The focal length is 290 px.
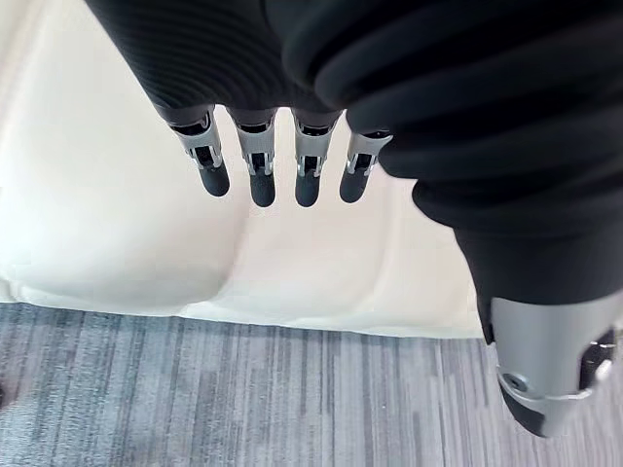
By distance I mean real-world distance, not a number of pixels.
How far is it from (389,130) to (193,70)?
5.2 centimetres

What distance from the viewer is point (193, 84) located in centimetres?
8.0

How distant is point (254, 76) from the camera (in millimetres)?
76

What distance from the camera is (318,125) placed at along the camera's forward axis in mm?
124

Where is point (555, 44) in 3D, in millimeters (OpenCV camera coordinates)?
(34, -29, 42)

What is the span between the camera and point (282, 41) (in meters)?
0.058

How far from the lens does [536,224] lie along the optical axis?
5.1 centimetres

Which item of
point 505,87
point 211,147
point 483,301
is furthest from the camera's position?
point 211,147

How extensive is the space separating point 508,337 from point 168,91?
0.115 m

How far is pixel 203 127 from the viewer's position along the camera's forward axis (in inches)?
4.65

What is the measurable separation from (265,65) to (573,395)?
4.65 inches

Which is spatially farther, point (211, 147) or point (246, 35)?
point (211, 147)

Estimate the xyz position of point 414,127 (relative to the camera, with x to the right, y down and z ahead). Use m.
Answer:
(0.019, -0.022, 0.058)

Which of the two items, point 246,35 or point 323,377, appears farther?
point 323,377

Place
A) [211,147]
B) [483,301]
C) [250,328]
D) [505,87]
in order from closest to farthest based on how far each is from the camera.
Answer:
[505,87]
[483,301]
[211,147]
[250,328]

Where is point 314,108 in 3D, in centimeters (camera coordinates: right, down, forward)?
(-0.2, -4.3, 9.5)

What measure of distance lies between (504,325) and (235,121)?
0.124 m

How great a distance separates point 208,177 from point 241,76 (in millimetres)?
91

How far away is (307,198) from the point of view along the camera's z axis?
0.687 ft

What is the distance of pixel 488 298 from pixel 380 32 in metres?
0.061

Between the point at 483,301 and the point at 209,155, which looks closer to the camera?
the point at 483,301

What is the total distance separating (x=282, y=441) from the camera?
63.8cm

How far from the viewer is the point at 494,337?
8.3 cm
